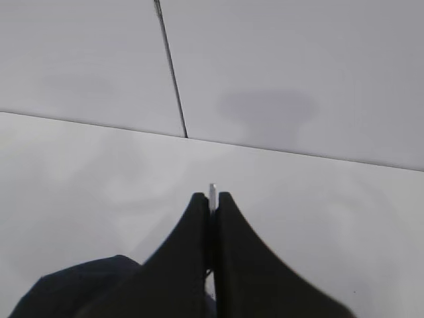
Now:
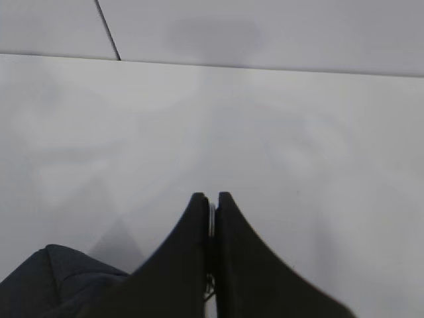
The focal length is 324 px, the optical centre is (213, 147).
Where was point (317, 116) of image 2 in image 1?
[374, 209]
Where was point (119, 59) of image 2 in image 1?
[186, 136]
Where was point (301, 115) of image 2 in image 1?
[357, 206]
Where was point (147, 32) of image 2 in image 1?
[215, 117]
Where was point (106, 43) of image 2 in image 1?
[178, 123]
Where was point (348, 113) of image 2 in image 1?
[407, 209]
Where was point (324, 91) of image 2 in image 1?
[381, 184]
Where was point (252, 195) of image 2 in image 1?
hidden
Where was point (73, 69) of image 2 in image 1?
[147, 142]
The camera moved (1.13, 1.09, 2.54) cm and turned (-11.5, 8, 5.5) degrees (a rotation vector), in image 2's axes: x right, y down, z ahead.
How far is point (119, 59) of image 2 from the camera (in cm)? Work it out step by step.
In image 1: (186, 136)
Lens distortion: small
Without the rotation = (186, 136) rotated by (11.5, -8, -5.5) degrees = (134, 74)
Shift in x = 134 - 119 = 15 px
Pixels from centre = 134 - 213 = -79 px
Depth = (focal length * move right - pixels from centre * move ahead) / shift = (324 * 1.13 - (-79) * 2.54) / 15 = (366.12 - (-200.66)) / 15 = 566.78 / 15 = 37.8 cm
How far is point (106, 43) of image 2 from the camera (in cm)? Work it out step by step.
In image 1: (178, 123)
Lens distortion: small
Without the rotation = (178, 123) rotated by (11.5, -8, -5.5) degrees = (123, 60)
Shift in x = 123 - 106 = 17 px
Pixels from centre = 123 - 213 = -90 px
Depth = (focal length * move right - pixels from centre * move ahead) / shift = (324 * 1.13 - (-90) * 2.54) / 17 = (366.12 - (-228.6)) / 17 = 594.72 / 17 = 35.0 cm
